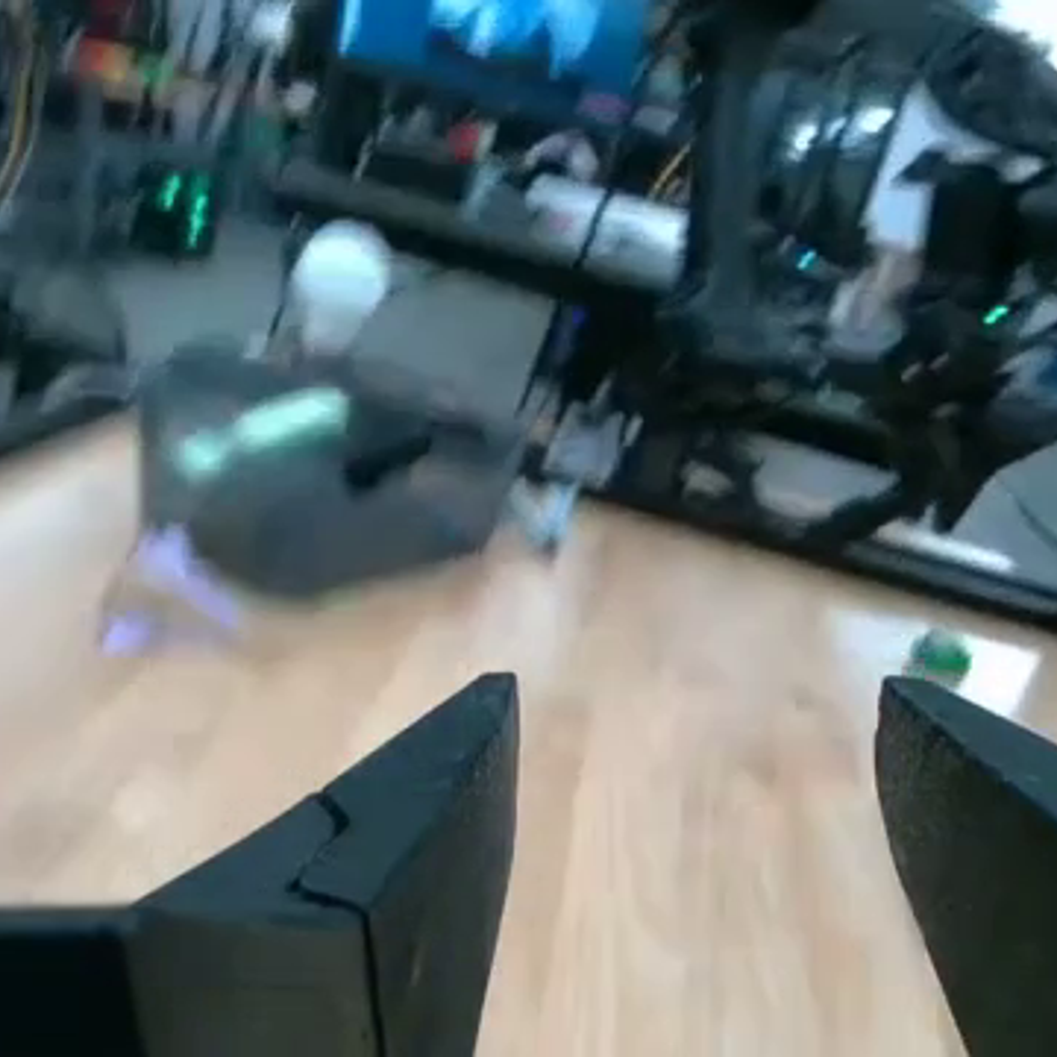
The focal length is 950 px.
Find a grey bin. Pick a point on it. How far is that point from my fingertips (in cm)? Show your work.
Where the fingertips would meet: at (691, 704), depth ≈ 11.0 cm
Grey bin: at (339, 509), depth ≈ 46.7 cm
Forward = object depth - fingertip depth = 46.7 - 11.0 = 35.7 cm
Right of the fingertips ≈ -14.0 cm
Down from the fingertips ≈ -3.3 cm
Distance = √(forward² + right² + down²) = √(35.7² + (-14.0)² + (-3.3)²) = 38.5 cm
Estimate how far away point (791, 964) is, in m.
0.338
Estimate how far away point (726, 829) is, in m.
0.401
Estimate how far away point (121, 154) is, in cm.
401.6
